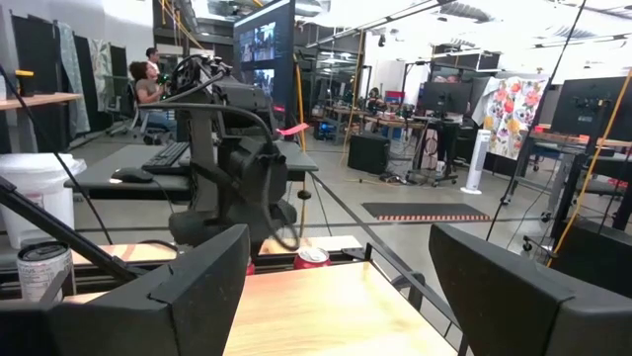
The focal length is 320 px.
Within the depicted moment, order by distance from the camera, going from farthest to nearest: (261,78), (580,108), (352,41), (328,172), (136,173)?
(352,41) → (328,172) → (580,108) → (261,78) → (136,173)

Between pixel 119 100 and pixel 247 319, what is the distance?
6243 millimetres

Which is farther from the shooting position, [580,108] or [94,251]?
[580,108]

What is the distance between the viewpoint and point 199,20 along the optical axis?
4936 millimetres

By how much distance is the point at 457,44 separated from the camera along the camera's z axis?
5.07 m

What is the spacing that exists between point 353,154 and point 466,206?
179.5cm

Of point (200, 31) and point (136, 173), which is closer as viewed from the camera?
point (136, 173)

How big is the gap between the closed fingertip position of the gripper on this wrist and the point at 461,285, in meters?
0.04

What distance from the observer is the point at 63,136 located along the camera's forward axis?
368.4 cm

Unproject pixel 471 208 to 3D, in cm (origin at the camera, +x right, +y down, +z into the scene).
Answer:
(188.1, 33.8, 375.1)

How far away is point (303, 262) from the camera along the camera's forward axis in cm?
51.2

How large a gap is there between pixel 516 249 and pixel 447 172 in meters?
1.91

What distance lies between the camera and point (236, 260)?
0.09m

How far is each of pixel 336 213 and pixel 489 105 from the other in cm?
359.8

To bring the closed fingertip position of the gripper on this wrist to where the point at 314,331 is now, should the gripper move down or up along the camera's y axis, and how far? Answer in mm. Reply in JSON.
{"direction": "down", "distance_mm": 149}

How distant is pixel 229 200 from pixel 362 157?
4497mm

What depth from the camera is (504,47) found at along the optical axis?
4.99 m

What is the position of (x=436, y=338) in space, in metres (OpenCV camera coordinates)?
(0.140, 0.179, 0.355)

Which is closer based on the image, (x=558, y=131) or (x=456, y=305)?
(x=456, y=305)

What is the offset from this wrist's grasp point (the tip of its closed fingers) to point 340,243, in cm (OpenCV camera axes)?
(6.4, 15.7, 76.3)

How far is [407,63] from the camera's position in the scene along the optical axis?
16.565 feet

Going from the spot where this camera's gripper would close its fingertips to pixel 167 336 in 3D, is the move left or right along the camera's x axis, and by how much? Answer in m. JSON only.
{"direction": "left", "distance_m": 0.037}

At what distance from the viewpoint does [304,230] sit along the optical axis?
109.55 inches

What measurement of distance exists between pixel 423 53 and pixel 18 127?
5325 millimetres

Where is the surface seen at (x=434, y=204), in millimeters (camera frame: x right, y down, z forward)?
(1439, 291, 3769)

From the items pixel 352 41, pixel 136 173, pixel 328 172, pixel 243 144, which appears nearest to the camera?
pixel 243 144

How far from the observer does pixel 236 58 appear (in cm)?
134.3
